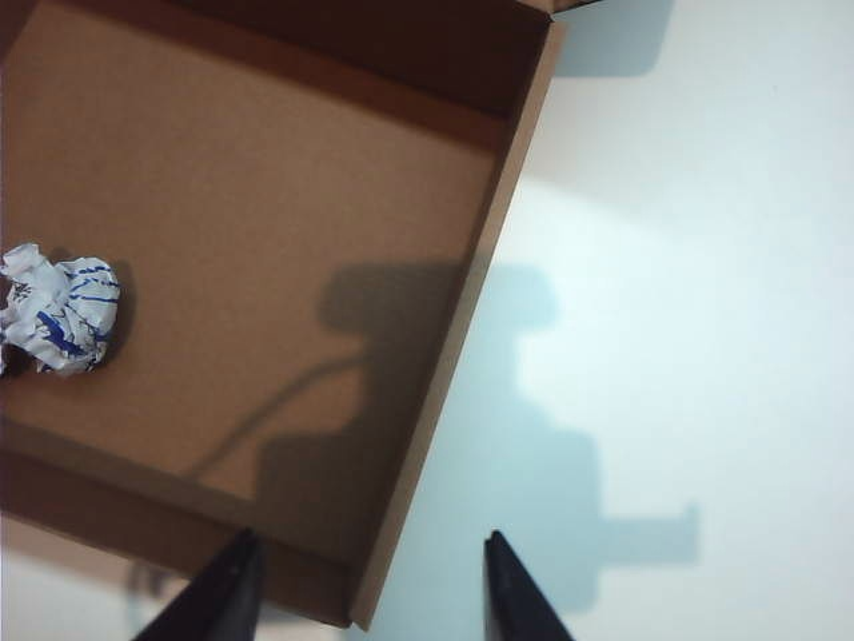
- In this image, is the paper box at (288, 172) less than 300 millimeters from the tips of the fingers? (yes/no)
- Yes.
